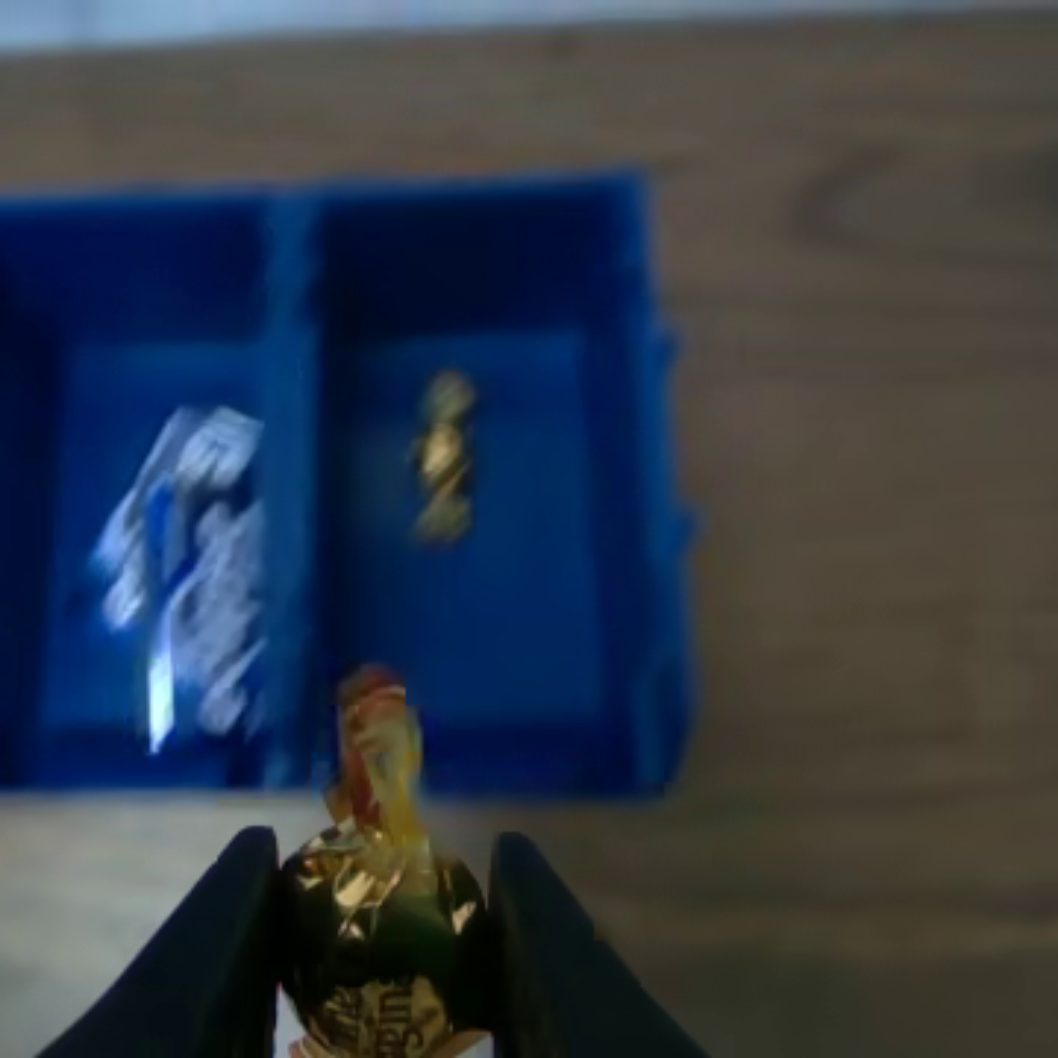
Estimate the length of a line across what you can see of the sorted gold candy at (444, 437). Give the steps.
Real size ≈ 6.1 cm
Endpoints: (442, 542), (446, 372)
Apparent size = sqrt((446 - 442)^2 + (542 - 372)^2) = 170 px
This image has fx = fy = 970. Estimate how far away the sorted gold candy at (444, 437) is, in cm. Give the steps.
Distance from the camera = focal length * real size / apparent size = 970 * 6.1 / 170 = 34.8 cm
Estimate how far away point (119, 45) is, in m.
0.388
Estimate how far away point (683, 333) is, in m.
0.346
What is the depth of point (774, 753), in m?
0.304
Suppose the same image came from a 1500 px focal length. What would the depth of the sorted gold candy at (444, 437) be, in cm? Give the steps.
Distance from the camera = focal length * real size / apparent size = 1500 * 6.1 / 170 = 53.8 cm
